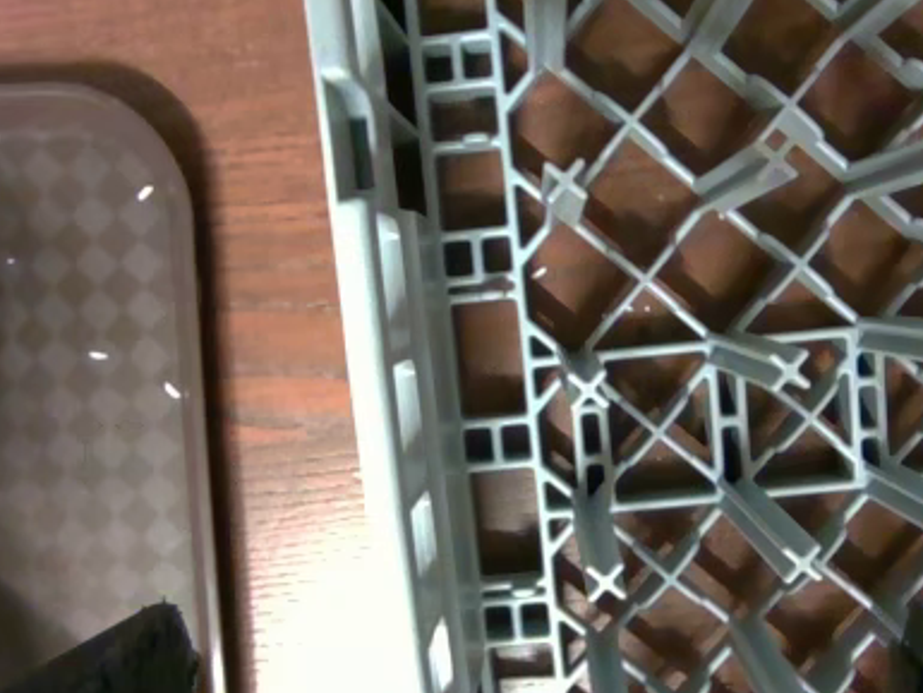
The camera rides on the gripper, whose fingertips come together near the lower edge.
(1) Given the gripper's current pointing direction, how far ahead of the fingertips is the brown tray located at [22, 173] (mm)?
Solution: 220 millimeters.
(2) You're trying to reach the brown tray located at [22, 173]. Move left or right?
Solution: Left.
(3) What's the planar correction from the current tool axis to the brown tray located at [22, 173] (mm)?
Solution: Left: 190 millimeters, up: 24 millimeters.
